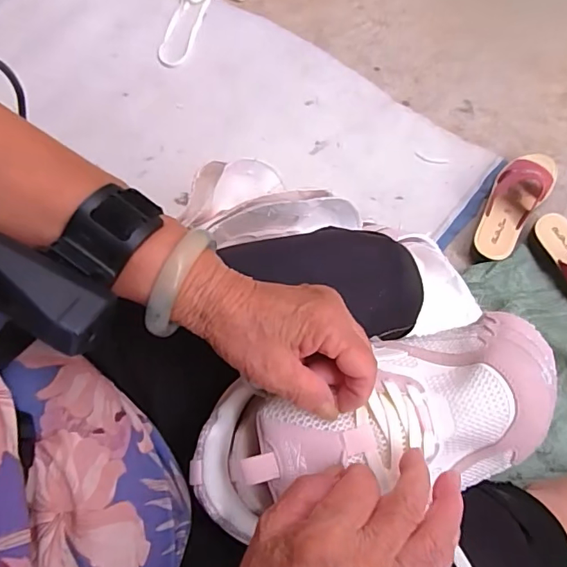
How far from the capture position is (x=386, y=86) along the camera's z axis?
3.017 ft

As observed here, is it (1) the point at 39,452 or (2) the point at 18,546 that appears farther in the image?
(1) the point at 39,452

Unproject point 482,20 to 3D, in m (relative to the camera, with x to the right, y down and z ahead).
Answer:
(0.395, -0.519, 0.957)

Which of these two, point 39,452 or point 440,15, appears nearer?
point 39,452

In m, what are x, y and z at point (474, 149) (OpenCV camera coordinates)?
(0.340, -0.237, 0.855)

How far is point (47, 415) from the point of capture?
28.5cm

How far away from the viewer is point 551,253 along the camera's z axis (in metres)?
0.746

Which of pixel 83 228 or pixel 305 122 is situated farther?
pixel 305 122

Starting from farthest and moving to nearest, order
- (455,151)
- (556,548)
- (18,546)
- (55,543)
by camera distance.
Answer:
(455,151), (556,548), (55,543), (18,546)

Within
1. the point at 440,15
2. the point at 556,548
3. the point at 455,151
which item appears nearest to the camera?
the point at 556,548

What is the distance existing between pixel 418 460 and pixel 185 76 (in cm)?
88.0

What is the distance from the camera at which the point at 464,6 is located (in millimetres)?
981

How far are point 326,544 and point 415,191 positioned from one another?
27.48 inches

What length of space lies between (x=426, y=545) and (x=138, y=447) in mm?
192

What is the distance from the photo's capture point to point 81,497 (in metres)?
0.268

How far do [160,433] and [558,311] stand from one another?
2.090ft

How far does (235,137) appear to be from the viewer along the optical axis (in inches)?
35.66

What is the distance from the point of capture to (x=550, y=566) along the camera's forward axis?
443 millimetres

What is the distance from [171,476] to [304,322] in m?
0.161

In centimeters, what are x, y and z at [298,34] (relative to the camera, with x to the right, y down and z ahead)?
(3.3, -48.3, 97.1)

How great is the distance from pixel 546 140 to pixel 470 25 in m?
0.291

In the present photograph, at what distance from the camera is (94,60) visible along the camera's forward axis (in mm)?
1010

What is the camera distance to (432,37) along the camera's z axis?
0.949 m
